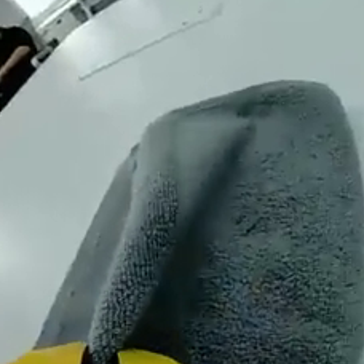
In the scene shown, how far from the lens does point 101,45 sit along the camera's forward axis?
2.263 feet

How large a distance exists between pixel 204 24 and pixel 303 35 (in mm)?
184

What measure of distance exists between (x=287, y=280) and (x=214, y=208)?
0.051 m

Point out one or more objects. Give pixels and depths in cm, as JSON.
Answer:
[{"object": "towel", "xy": [255, 226], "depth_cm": 15.1}]

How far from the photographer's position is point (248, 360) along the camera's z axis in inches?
4.49

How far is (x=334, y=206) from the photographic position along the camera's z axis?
0.142 metres

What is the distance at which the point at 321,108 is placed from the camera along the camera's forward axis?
17.9cm

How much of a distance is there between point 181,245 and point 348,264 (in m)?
0.076

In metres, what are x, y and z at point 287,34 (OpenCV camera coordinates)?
(0.111, -0.140, 0.298)

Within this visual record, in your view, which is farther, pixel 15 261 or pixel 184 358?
pixel 15 261

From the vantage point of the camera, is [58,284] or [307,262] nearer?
[307,262]

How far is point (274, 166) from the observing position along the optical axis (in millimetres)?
169

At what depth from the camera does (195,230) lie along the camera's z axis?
0.514ft

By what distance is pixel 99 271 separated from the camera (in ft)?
0.618

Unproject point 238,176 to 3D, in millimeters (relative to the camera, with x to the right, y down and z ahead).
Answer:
(29, -3, 171)

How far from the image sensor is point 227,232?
0.154 metres

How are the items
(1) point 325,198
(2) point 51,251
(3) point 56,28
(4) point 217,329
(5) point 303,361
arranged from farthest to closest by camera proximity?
1. (3) point 56,28
2. (2) point 51,251
3. (1) point 325,198
4. (4) point 217,329
5. (5) point 303,361

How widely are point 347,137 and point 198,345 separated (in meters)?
0.124
